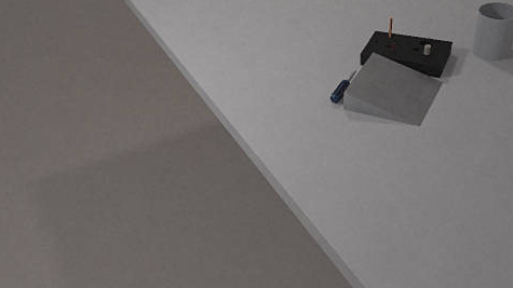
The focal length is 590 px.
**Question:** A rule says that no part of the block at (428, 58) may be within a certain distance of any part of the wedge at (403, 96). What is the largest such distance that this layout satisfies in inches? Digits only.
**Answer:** 0.2

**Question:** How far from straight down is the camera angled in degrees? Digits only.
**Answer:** 53

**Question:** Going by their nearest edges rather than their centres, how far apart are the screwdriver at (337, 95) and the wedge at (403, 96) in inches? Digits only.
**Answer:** 0.4

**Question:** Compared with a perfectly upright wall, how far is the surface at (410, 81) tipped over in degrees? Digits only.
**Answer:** 76

